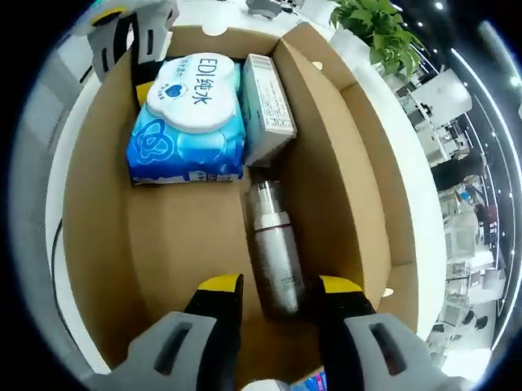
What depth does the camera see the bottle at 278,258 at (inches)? around 5.1 in
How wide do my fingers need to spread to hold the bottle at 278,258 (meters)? around 0.031 m
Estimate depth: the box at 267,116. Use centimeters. around 11.7 cm
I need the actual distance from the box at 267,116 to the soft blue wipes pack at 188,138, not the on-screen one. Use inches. around 2.3 in
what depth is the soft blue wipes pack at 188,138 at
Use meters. around 0.100 m
